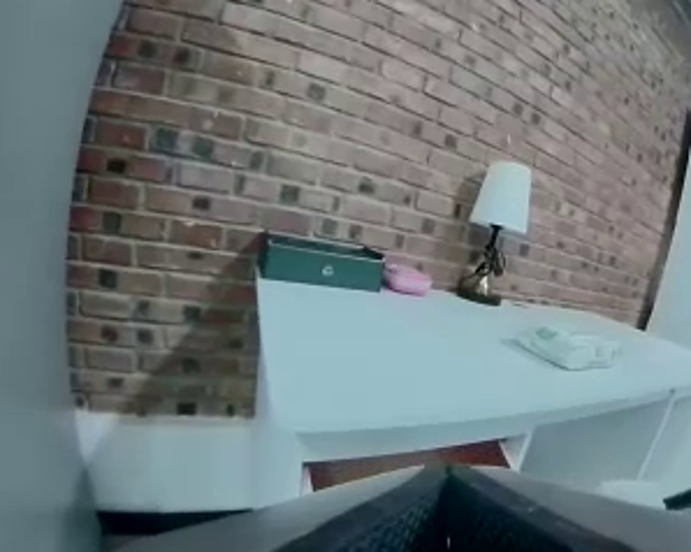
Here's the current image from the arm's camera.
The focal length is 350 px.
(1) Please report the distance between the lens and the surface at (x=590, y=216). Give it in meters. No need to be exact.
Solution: 1.16 meters
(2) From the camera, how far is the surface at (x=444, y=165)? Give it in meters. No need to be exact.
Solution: 0.94 meters
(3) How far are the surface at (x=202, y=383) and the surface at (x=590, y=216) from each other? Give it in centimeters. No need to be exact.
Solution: 145 centimeters
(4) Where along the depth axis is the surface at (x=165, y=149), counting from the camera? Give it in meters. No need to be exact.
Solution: 0.75 meters
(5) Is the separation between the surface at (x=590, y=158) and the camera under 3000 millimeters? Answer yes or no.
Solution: yes
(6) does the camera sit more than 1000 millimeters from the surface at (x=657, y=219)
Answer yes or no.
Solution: yes
